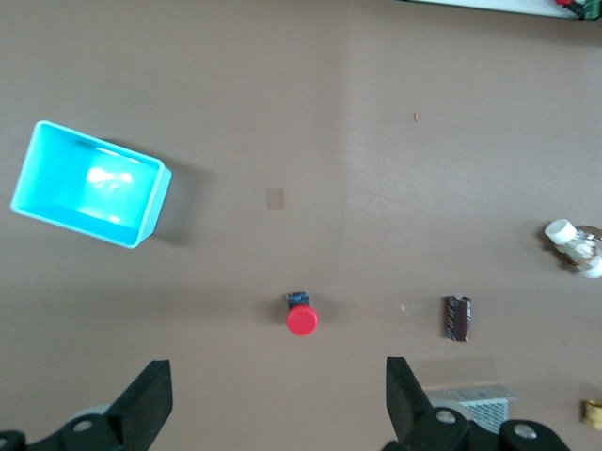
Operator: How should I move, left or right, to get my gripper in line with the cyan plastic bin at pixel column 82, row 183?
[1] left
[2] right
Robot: 1
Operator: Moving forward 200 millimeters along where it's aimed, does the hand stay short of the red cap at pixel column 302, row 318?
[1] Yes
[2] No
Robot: 1
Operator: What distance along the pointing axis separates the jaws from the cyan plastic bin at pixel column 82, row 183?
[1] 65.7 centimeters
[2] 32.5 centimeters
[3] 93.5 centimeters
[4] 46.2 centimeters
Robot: 2
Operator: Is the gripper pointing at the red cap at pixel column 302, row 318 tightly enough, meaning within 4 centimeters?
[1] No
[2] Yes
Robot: 1
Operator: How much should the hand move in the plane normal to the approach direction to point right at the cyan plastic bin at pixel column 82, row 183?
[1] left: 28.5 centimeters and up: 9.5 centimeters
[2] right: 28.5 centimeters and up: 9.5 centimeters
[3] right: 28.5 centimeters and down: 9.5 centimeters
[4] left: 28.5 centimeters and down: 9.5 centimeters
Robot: 1
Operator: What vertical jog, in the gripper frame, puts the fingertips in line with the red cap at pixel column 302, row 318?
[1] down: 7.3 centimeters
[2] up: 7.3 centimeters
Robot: 1
